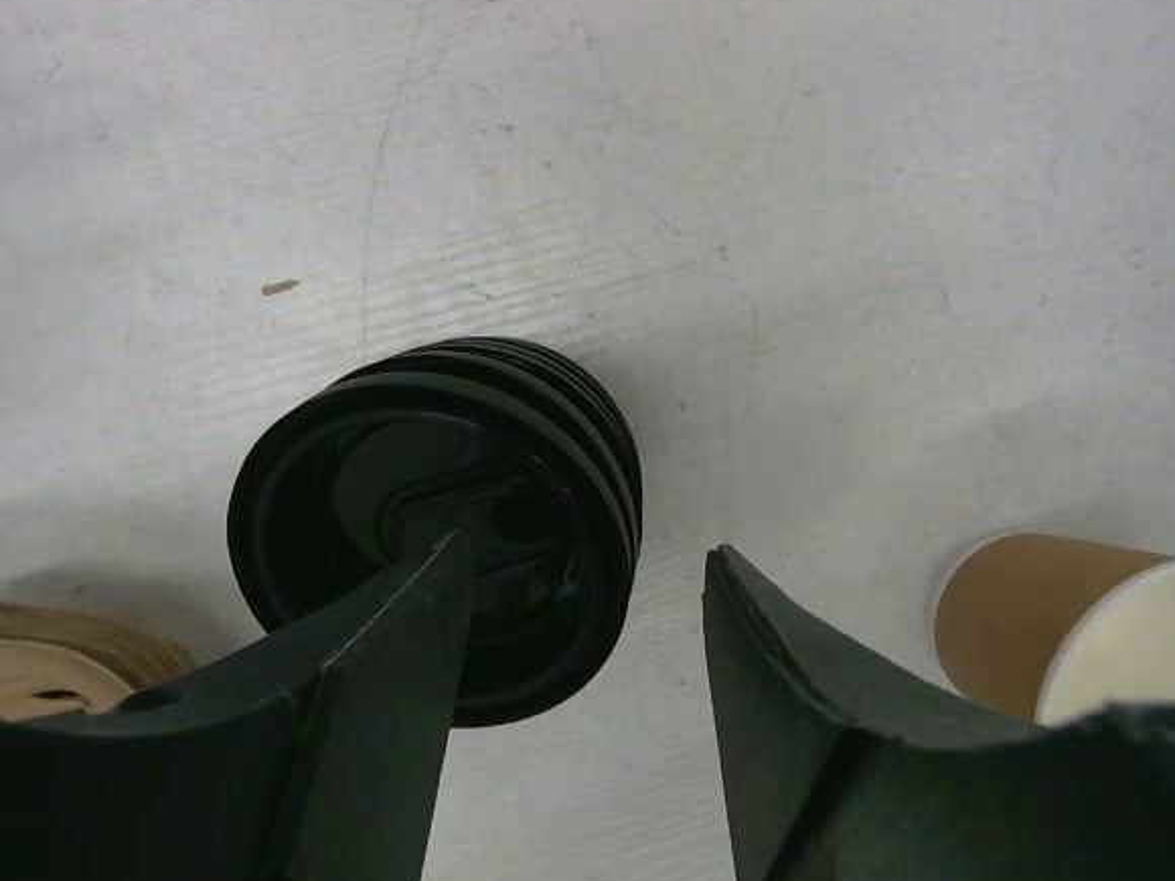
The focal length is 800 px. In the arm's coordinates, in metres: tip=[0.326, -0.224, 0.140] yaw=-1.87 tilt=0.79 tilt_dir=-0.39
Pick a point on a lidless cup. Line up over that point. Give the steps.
Lidless cup: pixel (1103, 638)
Going straight down, the gripper lands at: (581, 536)
Gap right in the picture ≈ 0.136 m
Gap up in the picture ≈ -0.033 m
Picture right, in the arm's axes = (cos(yaw), sin(yaw)) = (cos(-1.87), sin(-1.87)) = (-0.295, -0.956)
Picture up, in the arm's axes = (-sin(yaw), cos(yaw)) = (0.956, -0.295)
Move = gap right × picture right + gap up × picture up = 0.136 × (-0.295, -0.956) + (-0.033) × (0.956, -0.295) = (-0.072, -0.120) m
Target = tip + move = (0.326, -0.224) + (-0.072, -0.120) = (0.254, -0.344) m
Distance to move = √((-0.072)² + (-0.120)²) = 0.140 m
Lined up to begin with (within 0.02 m)? 0.140 ≥ 0.02, so no
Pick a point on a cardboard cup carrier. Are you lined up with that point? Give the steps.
Cardboard cup carrier: pixel (49, 669)
Going straight down, the gripper lands at: (581, 536)
Gap right in the picture ≈ -0.136 m
Gap up in the picture ≈ -0.042 m
Picture right, in the arm's axes = (cos(yaw), sin(yaw)) = (cos(-1.87), sin(-1.87)) = (-0.295, -0.956)
Picture up, in the arm's axes = (-sin(yaw), cos(yaw)) = (0.956, -0.295)
Move = gap right × picture right + gap up × picture up = -0.136 × (-0.295, -0.956) + (-0.042) × (0.956, -0.295) = (0.000, 0.142) m
Target = tip + move = (0.326, -0.224) + (0.000, 0.142) = (0.326, -0.082) m
Distance to move = √(0.000² + 0.142²) = 0.142 m
Lined up (within 0.02 m)? 0.142 ≥ 0.02, so no
